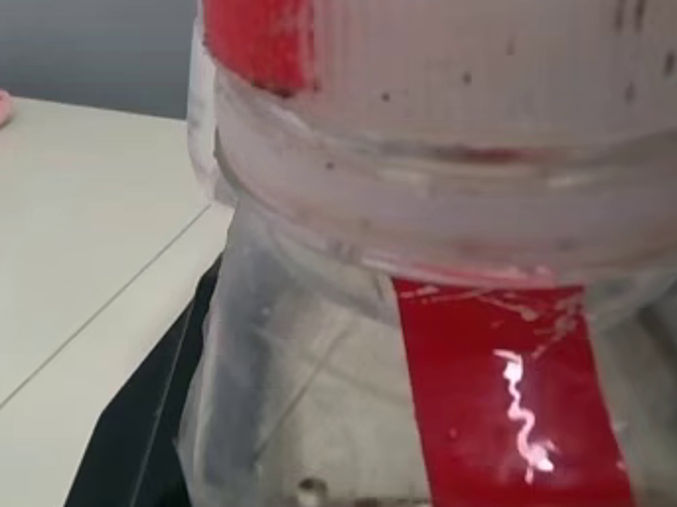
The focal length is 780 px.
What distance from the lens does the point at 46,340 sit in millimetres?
392

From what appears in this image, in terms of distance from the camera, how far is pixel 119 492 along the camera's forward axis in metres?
0.06

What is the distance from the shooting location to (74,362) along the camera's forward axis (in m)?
0.38

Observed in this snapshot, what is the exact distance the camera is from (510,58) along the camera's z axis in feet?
0.18

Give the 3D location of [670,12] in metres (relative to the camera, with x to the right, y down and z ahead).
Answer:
(0.024, -0.018, 0.054)

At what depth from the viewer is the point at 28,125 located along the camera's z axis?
66.0cm

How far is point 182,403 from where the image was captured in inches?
2.71

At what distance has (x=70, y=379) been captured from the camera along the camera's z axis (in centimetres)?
36.6

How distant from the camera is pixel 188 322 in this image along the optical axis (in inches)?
2.98

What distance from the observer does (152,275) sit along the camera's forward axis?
1.458ft
